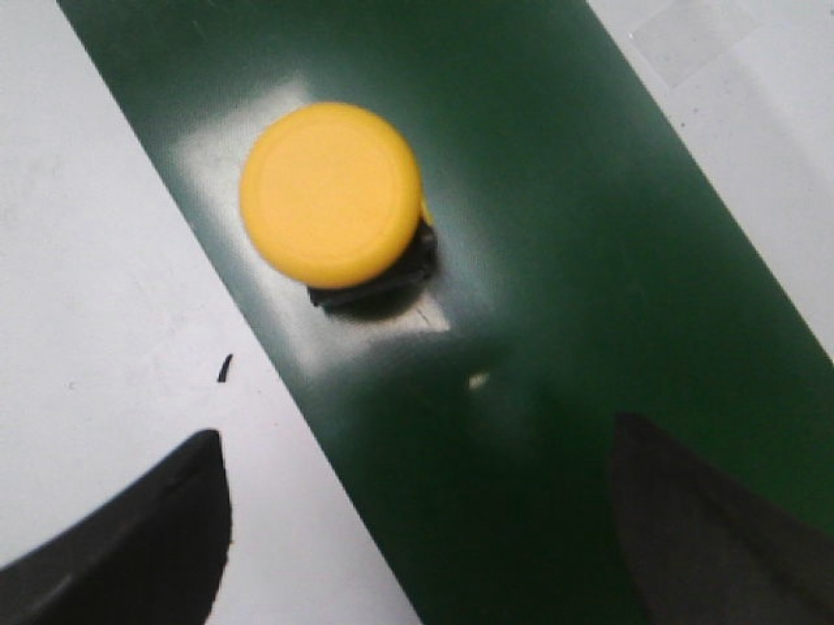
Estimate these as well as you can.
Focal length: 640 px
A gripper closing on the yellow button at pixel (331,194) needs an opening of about 3.7 cm.
